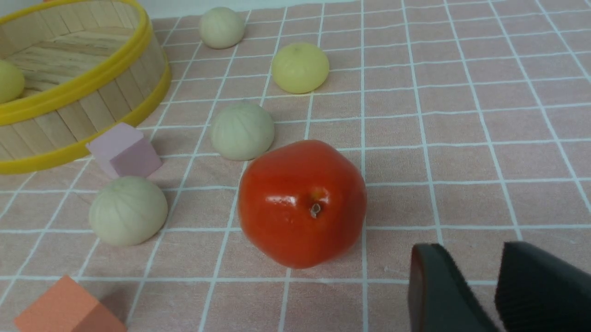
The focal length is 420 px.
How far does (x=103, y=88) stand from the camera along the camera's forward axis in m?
0.36

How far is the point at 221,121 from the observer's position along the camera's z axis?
13.03 inches

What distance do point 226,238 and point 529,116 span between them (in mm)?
251

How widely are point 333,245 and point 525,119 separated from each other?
0.20 m

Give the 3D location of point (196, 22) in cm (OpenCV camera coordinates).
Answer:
(-14.2, -20.0, 55.4)

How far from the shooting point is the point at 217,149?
0.34 m

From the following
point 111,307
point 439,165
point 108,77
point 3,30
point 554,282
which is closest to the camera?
point 554,282

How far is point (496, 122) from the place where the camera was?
0.33 meters

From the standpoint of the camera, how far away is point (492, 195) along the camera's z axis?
283mm

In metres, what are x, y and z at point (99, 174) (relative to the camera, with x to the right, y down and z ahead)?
(-0.177, 0.001, 0.362)

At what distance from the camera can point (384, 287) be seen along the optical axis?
9.80 inches

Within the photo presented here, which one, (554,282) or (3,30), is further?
(3,30)

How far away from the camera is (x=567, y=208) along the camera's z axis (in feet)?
0.87

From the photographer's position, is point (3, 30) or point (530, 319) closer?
point (530, 319)

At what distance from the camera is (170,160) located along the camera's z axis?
1.187 feet

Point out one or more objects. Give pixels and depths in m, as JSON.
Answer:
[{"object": "orange cube", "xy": [69, 308], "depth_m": 0.224}]

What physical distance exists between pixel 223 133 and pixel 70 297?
0.15m

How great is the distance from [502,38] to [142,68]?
0.35 metres
